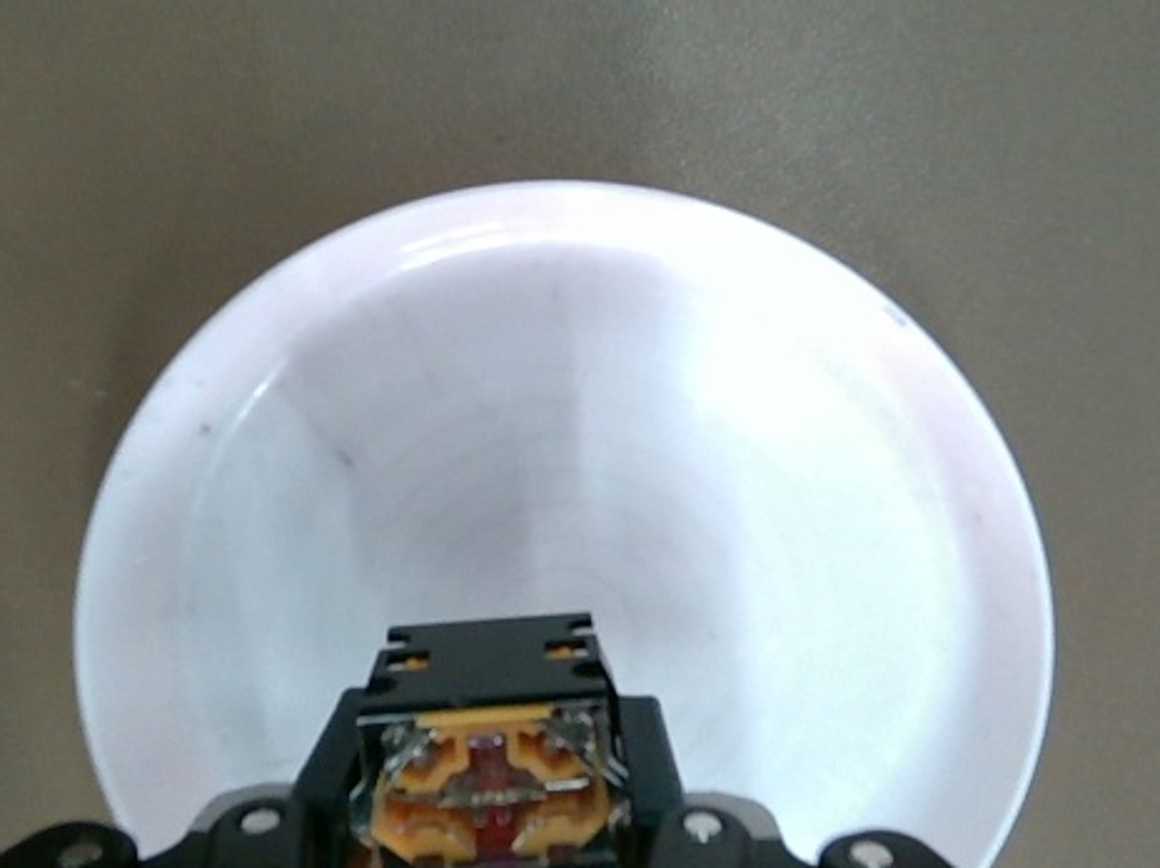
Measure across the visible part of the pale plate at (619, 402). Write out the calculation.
Actual size ≈ 17.7 cm
Opposite edges: (97, 509), (1039, 537)
Size in pixels = √((1039 - 97)² + (537 - 509)²) = 942 px
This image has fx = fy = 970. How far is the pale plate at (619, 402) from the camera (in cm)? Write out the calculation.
Distance = focal length × actual size / size in pixels = 970 × 17.7 / 942 = 18.2 cm
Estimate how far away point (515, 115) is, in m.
0.183
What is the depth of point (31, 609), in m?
0.203
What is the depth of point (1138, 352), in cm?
19.1
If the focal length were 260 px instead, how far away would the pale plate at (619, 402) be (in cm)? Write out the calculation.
Distance = focal length × actual size / size in pixels = 260 × 17.7 / 942 = 4.9 cm
